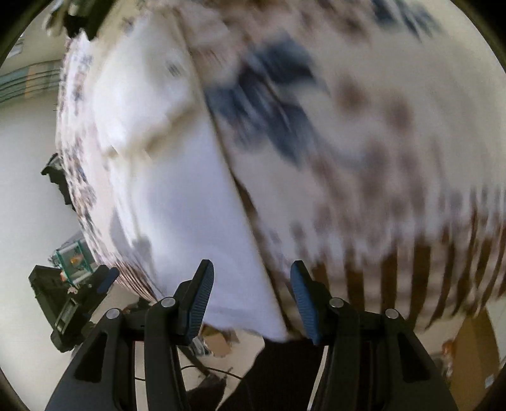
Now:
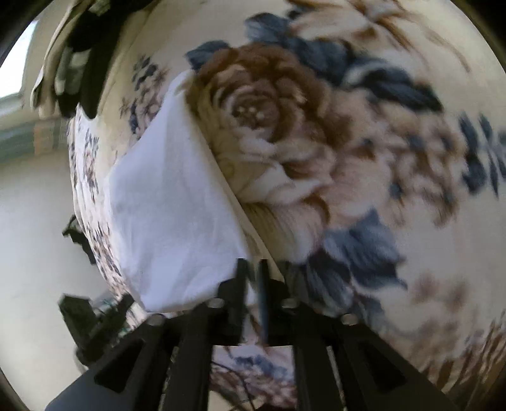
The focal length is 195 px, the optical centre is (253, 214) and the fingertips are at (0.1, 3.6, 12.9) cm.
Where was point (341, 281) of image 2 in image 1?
[262, 89]
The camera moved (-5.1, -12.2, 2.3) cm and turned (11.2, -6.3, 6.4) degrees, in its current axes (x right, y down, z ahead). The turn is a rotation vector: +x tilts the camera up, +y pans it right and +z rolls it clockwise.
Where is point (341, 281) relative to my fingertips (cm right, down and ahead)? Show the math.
Match in image 1: (262, 89)
Lens distortion: too large to triangulate
Depth ≈ 12.7 cm
Right of the camera ≈ 6.5 cm
Down from the camera ≈ 4.9 cm
From the fingertips = (right, down, depth) − fingertips = (6.5, 4.9, 12.7) − (0.1, 3.6, 12.9) = (6.4, 1.3, -0.2) cm
Would the fingertips close on that exact spot? no
